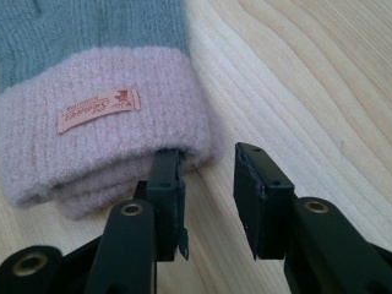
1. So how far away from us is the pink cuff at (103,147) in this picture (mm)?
~99 mm
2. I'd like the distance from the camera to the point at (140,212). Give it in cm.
~6.7 cm
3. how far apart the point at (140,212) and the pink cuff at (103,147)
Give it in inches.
~1.6 in
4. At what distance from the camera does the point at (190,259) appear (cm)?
~11.9 cm
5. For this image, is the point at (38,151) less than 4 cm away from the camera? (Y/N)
N
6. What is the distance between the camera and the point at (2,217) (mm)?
~118 mm
